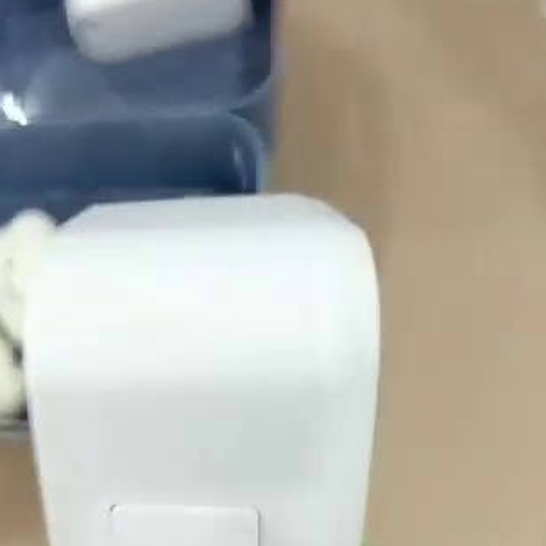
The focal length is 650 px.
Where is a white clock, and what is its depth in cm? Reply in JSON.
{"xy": [199, 423], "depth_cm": 8.2}
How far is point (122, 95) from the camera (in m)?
0.510
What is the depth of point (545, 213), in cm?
43.4
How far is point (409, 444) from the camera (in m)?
0.413
